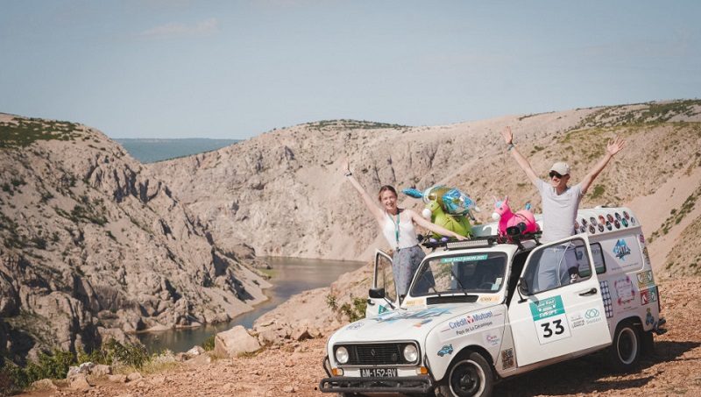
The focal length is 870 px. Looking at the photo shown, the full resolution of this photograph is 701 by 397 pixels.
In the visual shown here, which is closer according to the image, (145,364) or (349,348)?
(349,348)

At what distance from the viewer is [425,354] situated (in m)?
9.55

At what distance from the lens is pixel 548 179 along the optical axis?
70.2 metres

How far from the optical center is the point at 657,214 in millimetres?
52875

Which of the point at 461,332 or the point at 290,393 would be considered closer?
the point at 461,332

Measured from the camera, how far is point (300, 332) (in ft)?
60.8

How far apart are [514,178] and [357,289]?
3198cm

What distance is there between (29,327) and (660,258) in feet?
147

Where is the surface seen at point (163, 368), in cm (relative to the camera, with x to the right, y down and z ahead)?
(-350, 318, 1620)

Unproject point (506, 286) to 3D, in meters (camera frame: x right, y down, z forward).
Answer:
(1.90, 1.06, 10.52)

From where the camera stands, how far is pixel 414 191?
13711 mm

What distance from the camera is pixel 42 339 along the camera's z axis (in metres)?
62.9

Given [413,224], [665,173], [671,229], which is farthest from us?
[665,173]

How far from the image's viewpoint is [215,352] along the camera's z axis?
1800cm

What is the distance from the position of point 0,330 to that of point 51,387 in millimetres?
49519

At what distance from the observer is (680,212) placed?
4978 cm

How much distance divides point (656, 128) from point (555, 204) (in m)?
64.5

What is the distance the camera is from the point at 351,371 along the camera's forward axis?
33.6 ft

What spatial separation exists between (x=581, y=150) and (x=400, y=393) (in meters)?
65.8

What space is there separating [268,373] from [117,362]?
6421 millimetres

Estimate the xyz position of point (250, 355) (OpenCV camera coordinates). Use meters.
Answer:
(-2.01, 3.15, 17.39)

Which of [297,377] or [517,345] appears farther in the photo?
[297,377]

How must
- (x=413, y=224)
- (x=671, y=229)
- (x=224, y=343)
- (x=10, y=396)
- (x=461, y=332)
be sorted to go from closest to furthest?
(x=461, y=332) → (x=413, y=224) → (x=10, y=396) → (x=224, y=343) → (x=671, y=229)
